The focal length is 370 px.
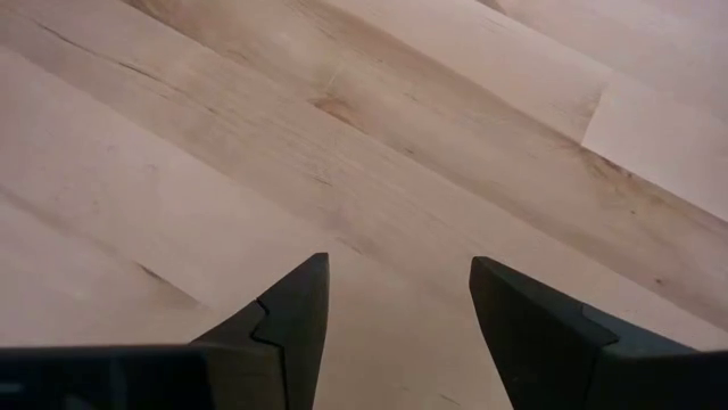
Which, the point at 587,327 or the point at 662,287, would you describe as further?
the point at 662,287

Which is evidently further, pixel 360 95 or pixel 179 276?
pixel 360 95

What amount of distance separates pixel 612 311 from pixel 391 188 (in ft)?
0.334

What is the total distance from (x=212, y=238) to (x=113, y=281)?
0.039 meters

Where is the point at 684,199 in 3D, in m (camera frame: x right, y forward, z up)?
(0.142, 0.161, 0.004)

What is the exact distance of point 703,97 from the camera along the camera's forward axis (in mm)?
176

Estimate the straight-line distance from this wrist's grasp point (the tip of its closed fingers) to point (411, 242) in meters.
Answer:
0.042

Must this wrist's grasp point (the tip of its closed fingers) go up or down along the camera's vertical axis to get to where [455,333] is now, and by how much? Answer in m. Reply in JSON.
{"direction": "down", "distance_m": 0.029}

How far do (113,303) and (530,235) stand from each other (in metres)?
0.166

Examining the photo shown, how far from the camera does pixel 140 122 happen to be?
0.156 metres

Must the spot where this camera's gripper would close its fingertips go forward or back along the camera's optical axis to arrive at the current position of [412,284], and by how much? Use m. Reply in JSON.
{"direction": "forward", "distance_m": 0.037}

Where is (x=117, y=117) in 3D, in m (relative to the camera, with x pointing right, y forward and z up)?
(-0.104, 0.156, 0.039)

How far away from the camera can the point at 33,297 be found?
5.37 inches

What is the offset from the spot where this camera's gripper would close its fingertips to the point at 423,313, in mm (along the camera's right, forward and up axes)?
(14, 34, -22)

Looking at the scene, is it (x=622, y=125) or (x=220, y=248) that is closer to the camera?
(x=220, y=248)

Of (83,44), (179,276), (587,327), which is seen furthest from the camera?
(83,44)

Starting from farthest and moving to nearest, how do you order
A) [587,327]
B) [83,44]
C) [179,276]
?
[83,44] → [179,276] → [587,327]

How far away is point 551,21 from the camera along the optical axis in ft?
0.596

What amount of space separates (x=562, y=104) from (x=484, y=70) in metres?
0.039

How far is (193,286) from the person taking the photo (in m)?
0.141

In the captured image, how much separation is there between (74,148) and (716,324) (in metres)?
0.272

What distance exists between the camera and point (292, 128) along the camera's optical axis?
0.523ft

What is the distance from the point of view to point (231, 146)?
156 mm

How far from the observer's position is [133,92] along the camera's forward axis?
6.28 inches

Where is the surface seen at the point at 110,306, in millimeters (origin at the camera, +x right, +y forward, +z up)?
(-94, 137, -37)

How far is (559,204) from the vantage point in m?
0.158

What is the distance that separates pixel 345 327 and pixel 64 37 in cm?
17.8
